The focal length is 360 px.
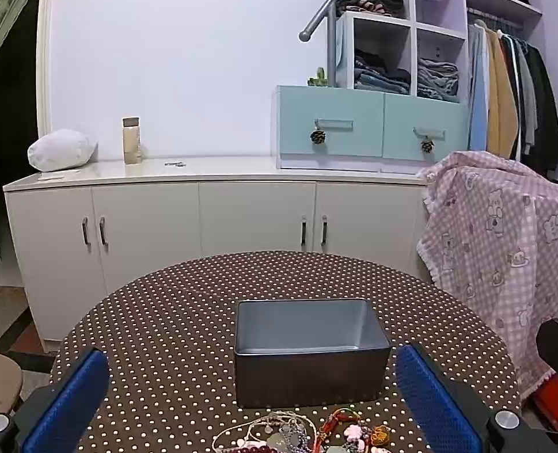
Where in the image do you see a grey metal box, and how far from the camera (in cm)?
(309,358), 28.7 cm

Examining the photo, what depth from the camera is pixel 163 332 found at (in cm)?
41.1

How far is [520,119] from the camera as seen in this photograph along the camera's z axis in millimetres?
1125

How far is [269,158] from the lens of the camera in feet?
4.729

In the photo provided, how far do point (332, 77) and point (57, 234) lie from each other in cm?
113.7

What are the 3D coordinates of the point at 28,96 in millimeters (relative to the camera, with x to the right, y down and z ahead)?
(-1459, -805, 1621)

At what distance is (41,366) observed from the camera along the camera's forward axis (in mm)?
1168

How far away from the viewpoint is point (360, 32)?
1255mm

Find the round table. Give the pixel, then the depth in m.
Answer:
(159, 330), 0.416 m

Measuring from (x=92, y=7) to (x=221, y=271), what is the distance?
4.956 feet

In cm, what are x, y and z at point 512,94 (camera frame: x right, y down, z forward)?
(90.8, -51.9, 109.2)

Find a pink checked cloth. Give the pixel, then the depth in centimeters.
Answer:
[534, 249], 73.2 centimeters

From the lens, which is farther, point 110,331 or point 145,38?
point 145,38

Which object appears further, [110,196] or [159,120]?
[159,120]

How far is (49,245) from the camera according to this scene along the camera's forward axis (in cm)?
110.9

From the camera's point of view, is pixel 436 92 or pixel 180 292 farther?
pixel 436 92

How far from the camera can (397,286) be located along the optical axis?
0.548 metres

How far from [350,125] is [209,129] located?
0.636 m

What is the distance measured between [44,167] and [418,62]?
1.567 meters

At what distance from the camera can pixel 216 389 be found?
32.2cm
